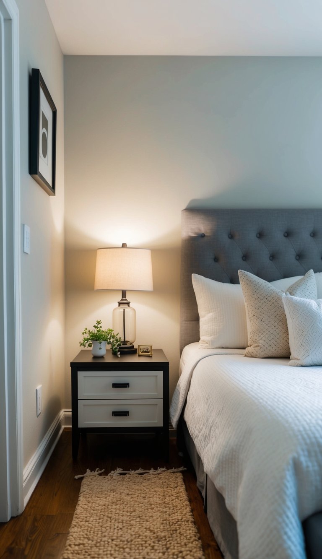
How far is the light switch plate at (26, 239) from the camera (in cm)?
190.6
